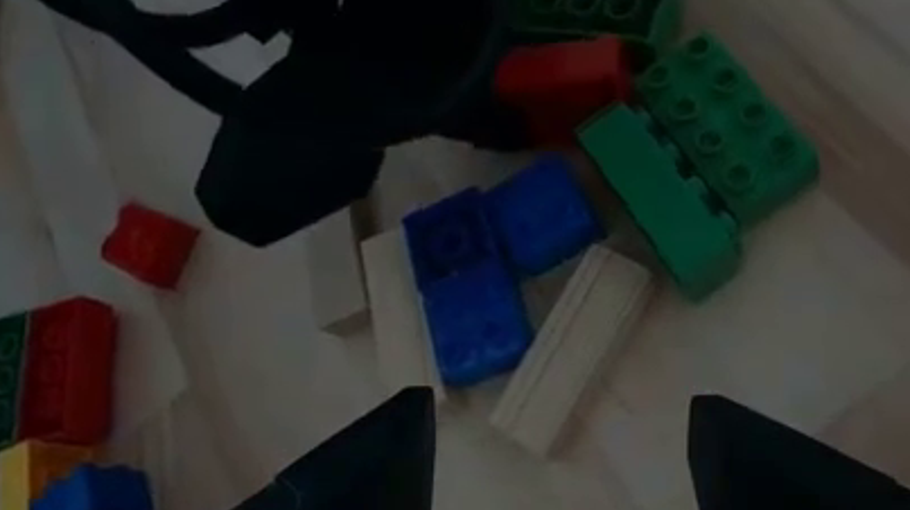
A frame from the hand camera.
### The green studded brick located at column 753, row 159: how wide? Round it.
Roughly 0.03 m.

### Okay, and how long is the green studded brick located at column 753, row 159? Round it.
Roughly 0.07 m.

### distance from camera to the green studded brick located at column 753, row 159? Round it.
Roughly 0.24 m.

